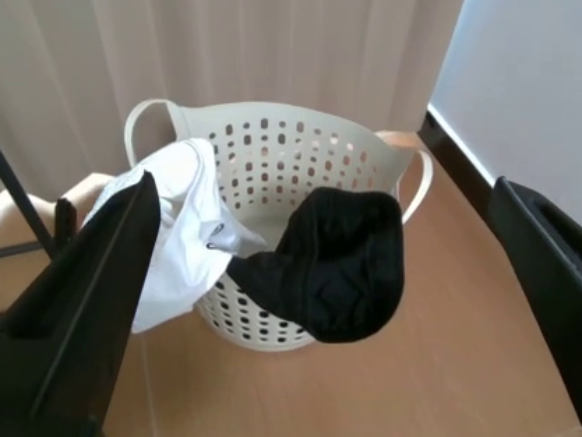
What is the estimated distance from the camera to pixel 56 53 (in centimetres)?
87.9

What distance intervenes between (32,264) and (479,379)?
95.8 centimetres

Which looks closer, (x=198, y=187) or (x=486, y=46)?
(x=198, y=187)

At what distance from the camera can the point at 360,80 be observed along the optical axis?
112.2 centimetres

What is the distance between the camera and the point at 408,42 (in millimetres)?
1080

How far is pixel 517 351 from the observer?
3.011 ft

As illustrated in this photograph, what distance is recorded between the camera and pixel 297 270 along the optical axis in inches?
22.41

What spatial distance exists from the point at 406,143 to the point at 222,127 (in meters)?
0.641

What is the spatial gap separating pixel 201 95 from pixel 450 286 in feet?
2.279

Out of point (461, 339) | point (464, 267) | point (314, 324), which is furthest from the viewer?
point (464, 267)

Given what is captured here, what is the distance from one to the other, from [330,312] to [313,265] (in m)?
0.066

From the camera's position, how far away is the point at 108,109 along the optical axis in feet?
3.143

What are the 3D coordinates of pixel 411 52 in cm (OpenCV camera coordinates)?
(29.4, -40.5, 109.8)

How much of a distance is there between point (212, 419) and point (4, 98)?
71.2 centimetres

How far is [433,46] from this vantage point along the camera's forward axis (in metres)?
1.081

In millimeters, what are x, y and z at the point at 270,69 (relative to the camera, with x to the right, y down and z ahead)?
(-46, -337, 1022)

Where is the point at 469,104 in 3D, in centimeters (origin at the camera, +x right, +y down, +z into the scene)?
(43.8, -27.9, 109.8)

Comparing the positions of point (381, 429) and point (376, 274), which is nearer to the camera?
point (376, 274)

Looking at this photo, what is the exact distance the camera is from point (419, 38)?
1.067 meters

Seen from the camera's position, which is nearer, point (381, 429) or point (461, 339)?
point (381, 429)

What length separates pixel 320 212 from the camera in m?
0.639

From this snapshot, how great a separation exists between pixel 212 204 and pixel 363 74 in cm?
64.3

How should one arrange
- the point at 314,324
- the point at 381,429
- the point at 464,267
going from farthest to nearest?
1. the point at 464,267
2. the point at 381,429
3. the point at 314,324
